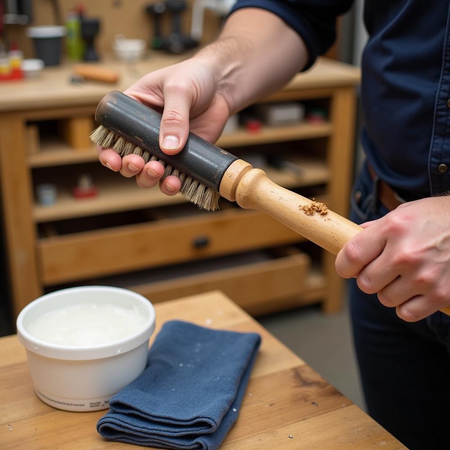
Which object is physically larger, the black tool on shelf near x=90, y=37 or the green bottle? The green bottle.
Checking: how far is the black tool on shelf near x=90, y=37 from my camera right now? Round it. 10 feet.
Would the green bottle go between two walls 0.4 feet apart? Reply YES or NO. YES.
